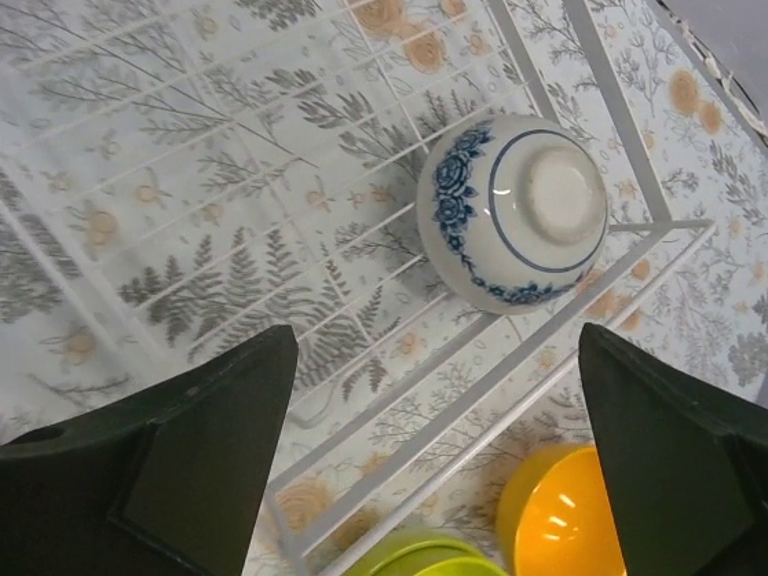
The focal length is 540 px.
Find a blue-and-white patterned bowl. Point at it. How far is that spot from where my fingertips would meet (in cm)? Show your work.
Where the fingertips would meet: at (435, 336), depth ≈ 14.9 cm
Blue-and-white patterned bowl: at (512, 201), depth ≈ 26.4 cm
Ahead = object depth − fingertip depth = 26.4 − 14.9 = 11.5 cm
Right of the fingertips ≈ 3.6 cm
Down from the fingertips ≈ -5.1 cm
Distance = √(ahead² + right² + down²) = √(11.5² + 3.6² + (-5.1)²) = 13.1 cm
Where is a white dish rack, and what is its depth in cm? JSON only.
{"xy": [102, 298], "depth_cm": 26.9}
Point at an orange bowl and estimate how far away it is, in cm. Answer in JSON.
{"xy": [555, 525], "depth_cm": 38.4}
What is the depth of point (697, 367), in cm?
48.7
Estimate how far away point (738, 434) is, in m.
0.073
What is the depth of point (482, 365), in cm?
37.6
